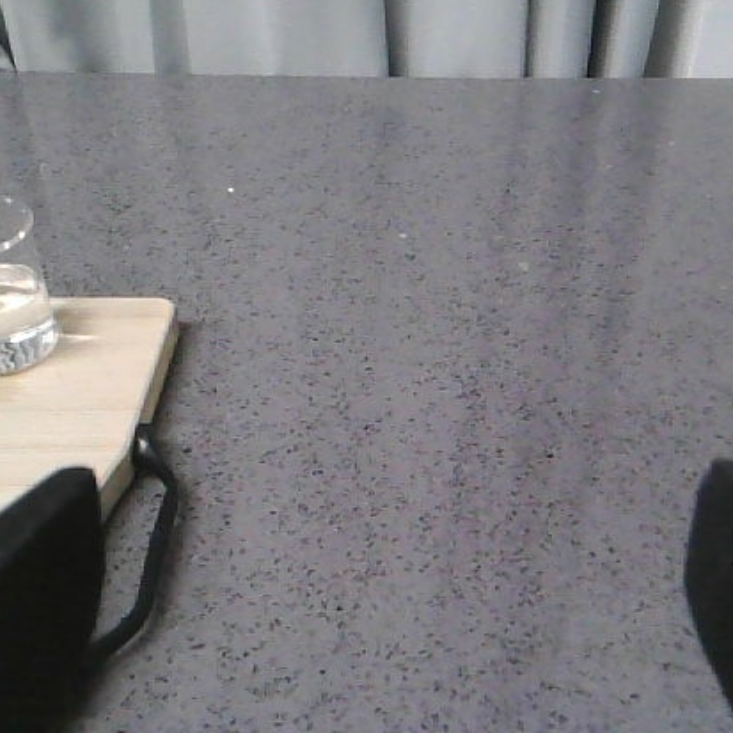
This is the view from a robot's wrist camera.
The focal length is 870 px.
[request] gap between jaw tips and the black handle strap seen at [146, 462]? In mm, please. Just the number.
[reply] 241
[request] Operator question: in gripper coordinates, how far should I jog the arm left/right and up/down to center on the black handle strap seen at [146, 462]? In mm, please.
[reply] left 99 / down 108
